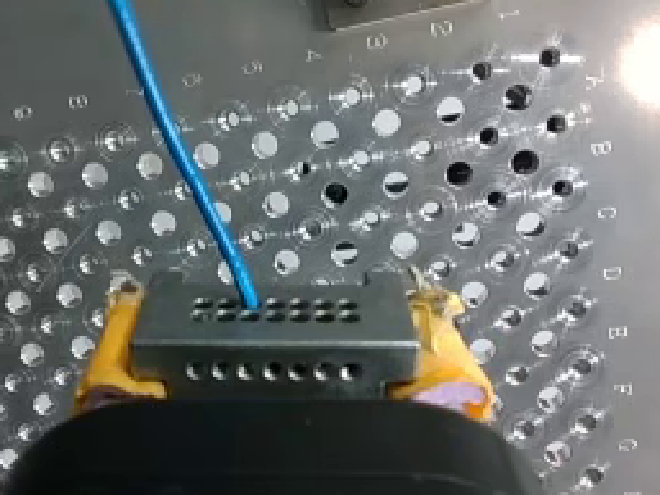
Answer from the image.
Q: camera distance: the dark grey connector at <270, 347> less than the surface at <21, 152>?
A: yes
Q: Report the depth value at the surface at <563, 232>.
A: 27.4 centimeters
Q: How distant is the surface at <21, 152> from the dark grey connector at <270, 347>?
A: 21.0 centimeters
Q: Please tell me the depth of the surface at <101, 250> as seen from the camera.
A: 29.0 centimeters
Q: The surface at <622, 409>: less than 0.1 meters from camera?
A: no
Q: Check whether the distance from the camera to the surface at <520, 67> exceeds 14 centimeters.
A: yes
